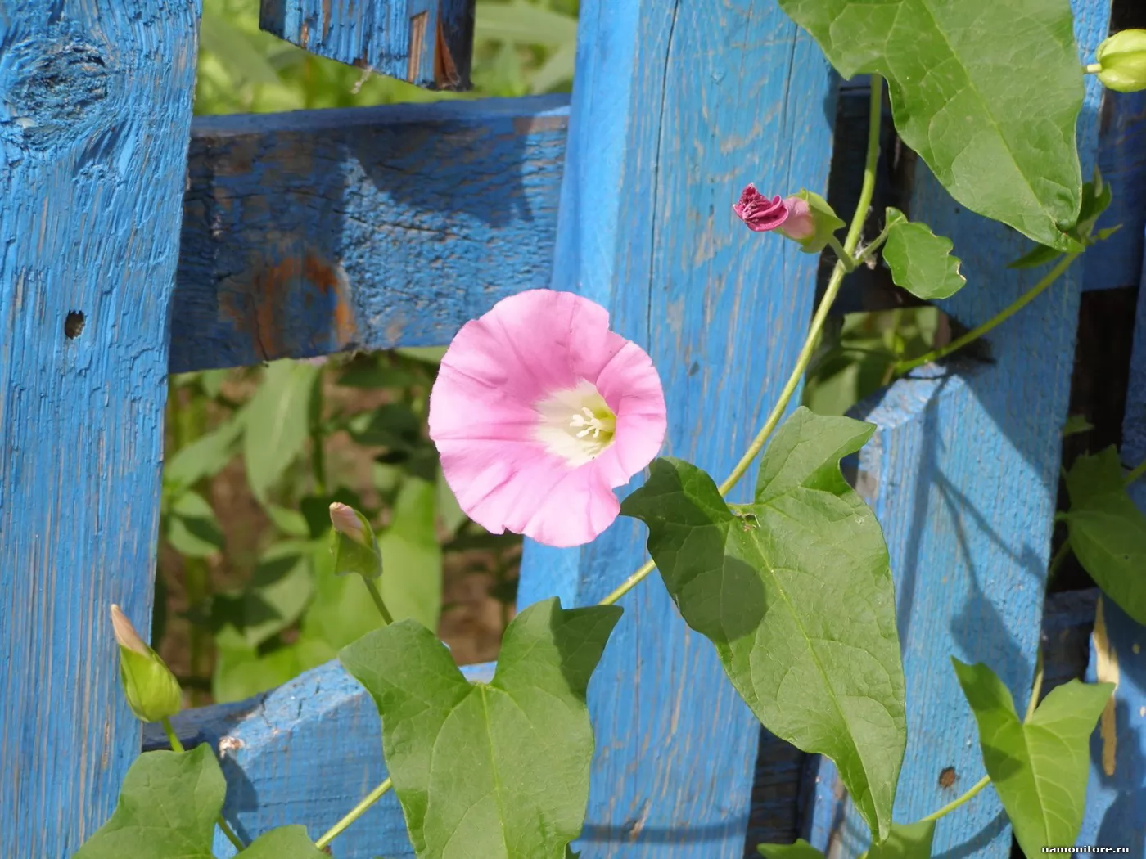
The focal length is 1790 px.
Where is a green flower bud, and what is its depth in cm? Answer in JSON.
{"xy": [143, 673], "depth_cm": 41.2}
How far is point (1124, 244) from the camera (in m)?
0.499
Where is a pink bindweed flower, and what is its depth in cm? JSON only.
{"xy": [544, 416], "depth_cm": 39.1}
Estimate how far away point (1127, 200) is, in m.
0.491
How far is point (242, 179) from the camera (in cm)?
42.8
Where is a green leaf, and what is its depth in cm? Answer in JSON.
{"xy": [793, 599], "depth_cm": 38.5}
